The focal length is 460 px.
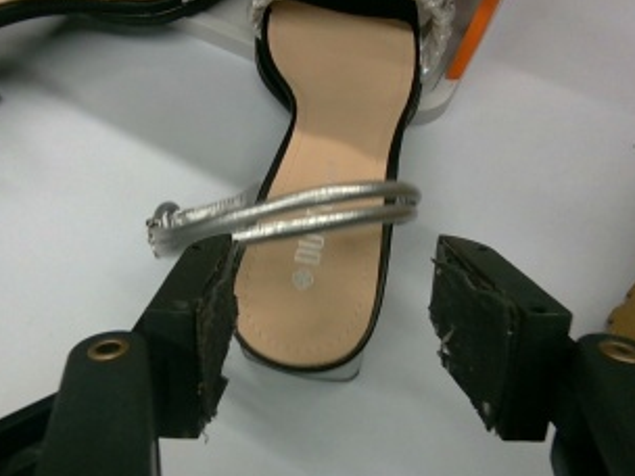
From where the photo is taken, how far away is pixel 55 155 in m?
0.23

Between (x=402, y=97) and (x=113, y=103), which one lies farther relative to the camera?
(x=113, y=103)

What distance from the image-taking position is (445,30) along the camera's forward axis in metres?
0.24

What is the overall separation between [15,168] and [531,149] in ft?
0.88

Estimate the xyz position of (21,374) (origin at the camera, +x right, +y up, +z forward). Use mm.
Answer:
(-127, -59, 187)

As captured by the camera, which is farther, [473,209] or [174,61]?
[174,61]

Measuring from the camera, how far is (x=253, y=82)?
0.26 metres

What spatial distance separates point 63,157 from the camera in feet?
0.76

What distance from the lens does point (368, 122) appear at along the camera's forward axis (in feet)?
0.66

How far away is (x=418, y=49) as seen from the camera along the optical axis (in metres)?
0.23

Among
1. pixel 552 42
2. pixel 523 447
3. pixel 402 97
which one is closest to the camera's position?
pixel 523 447

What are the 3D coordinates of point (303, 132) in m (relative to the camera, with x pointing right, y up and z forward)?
(-0.006, 0.045, 0.195)

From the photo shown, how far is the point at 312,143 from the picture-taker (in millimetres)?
192

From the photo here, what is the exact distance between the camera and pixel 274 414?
0.607ft

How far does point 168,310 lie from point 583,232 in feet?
0.71

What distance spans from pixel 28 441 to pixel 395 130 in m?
0.17

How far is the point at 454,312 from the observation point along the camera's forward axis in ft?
0.30

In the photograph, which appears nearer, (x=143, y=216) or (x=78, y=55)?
(x=143, y=216)

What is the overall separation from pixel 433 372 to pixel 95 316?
0.15 m

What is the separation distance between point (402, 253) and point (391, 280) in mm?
15

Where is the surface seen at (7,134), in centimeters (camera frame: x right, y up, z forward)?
(-16.8, 5.6, 23.6)

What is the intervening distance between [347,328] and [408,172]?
0.346 ft

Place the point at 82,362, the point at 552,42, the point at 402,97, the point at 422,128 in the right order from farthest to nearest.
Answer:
the point at 552,42
the point at 422,128
the point at 402,97
the point at 82,362
